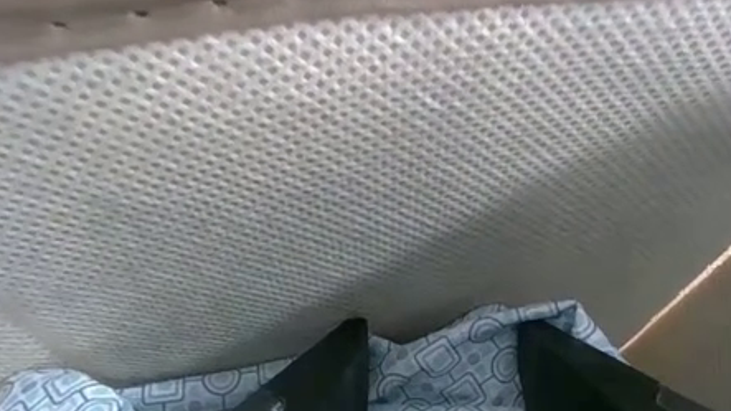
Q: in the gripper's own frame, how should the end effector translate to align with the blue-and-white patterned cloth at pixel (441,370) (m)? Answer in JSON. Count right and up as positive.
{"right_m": -0.001, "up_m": -0.008}

